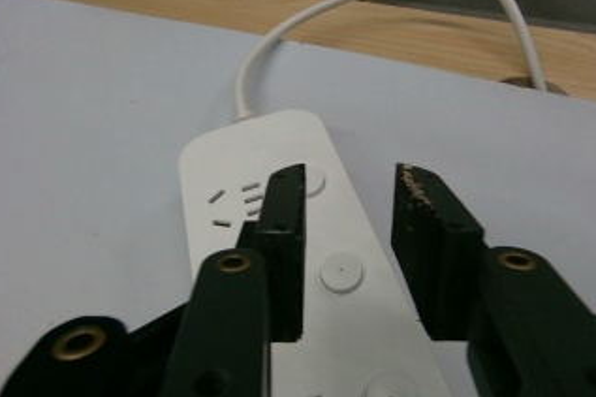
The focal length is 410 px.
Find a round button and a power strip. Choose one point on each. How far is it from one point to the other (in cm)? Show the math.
Round button: pixel (341, 269), depth ~ 13.8 cm
Power strip: pixel (358, 367), depth ~ 11.9 cm
Offset in the image plane ~ 2.5 cm
Depth offset = 13.8 - 11.9 = 1.9 cm
Straight-line distance = sqrt(offset in the image plane**2 + depth offset**2) = sqrt(2.5**2 + 1.9**2) = 3.1 cm
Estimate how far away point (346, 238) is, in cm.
14.7
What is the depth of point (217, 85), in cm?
26.4
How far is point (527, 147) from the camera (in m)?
0.205
